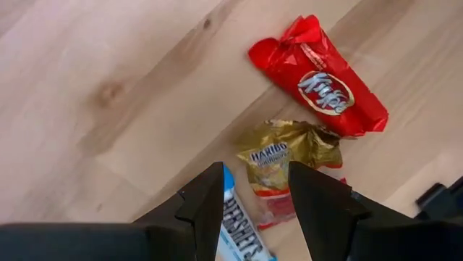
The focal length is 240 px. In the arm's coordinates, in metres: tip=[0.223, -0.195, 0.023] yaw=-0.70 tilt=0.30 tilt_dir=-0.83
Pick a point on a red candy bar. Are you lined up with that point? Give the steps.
Red candy bar: pixel (299, 60)
Where the gripper would land: (234, 144)
Error right in the picture ≈ 0.033 m
Error up in the picture ≈ 0.048 m
Picture right, in the arm's axes = (cos(yaw), sin(yaw)) = (cos(-0.70), sin(-0.70)) = (0.765, -0.644)
Picture up, in the arm's axes = (-sin(yaw), cos(yaw)) = (0.644, 0.765)
Move = error right · picture right + error up · picture up = 0.033 · (0.765, -0.644) + 0.048 · (0.644, 0.765) = (0.056, 0.015) m
Target = tip + move = (0.223, -0.195) + (0.056, 0.015) = (0.279, -0.180) m
Length of the move = √(0.056² + 0.015²) = 0.058 m
Lined up (within 0.02 m)? 0.058 ≥ 0.02, so no
